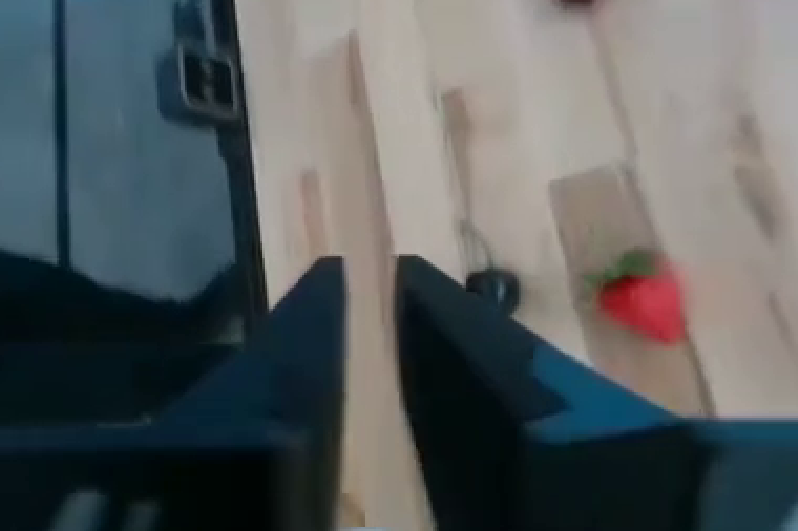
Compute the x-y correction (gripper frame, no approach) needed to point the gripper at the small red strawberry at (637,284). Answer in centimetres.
The gripper should go 12.2 centimetres right and 8.3 centimetres down.
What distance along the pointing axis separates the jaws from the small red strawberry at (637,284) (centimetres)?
Something like 14.4 centimetres.
